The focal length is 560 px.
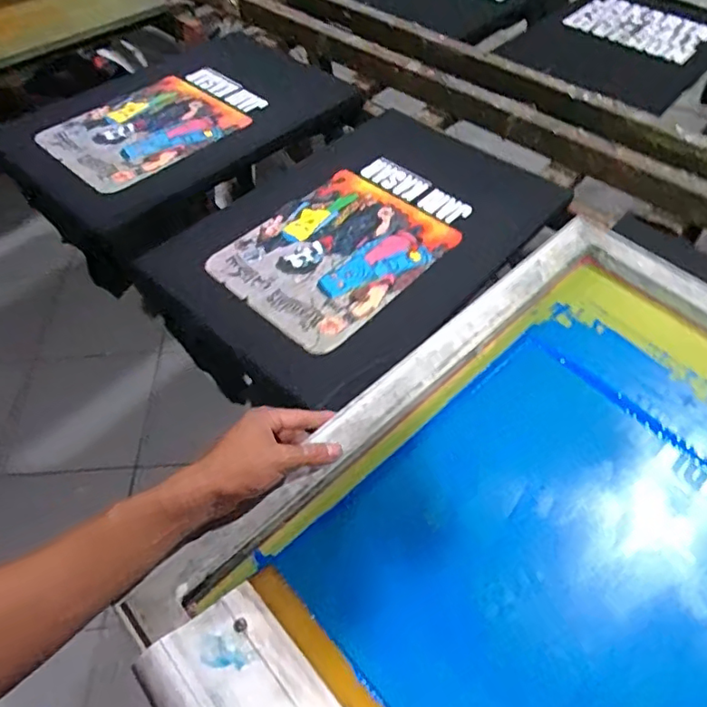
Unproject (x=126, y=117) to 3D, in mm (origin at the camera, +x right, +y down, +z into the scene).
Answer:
(-440, -460, 1065)

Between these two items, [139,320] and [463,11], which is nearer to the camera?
[463,11]

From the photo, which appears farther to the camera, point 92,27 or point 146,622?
point 92,27

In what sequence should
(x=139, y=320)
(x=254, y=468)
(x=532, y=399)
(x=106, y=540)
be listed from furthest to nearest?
(x=139, y=320), (x=532, y=399), (x=254, y=468), (x=106, y=540)

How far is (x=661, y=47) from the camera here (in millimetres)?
1252

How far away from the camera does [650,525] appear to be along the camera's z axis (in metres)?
0.53

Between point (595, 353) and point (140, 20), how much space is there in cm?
146.7

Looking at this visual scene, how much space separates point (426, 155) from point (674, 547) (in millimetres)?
735

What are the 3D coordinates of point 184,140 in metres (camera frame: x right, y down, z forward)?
(-0.309, -0.393, 1.006)

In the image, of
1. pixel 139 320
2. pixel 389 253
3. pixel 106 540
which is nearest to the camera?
pixel 106 540

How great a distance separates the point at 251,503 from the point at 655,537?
1.222 feet

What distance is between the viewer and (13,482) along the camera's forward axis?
171.8cm

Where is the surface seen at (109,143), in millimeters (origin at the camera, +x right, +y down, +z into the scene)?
(-438, -379, 991)

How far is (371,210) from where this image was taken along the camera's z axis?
88.9cm

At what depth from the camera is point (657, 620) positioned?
49.0 centimetres

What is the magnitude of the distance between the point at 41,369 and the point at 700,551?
1.87m

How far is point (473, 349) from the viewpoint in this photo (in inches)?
23.86

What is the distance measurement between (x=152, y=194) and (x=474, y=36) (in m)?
1.02

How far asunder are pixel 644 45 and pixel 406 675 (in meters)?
1.42

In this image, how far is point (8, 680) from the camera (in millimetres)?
406

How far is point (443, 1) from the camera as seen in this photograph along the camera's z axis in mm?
1531

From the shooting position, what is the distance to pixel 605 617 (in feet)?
1.61

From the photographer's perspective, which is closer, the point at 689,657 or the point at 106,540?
the point at 106,540
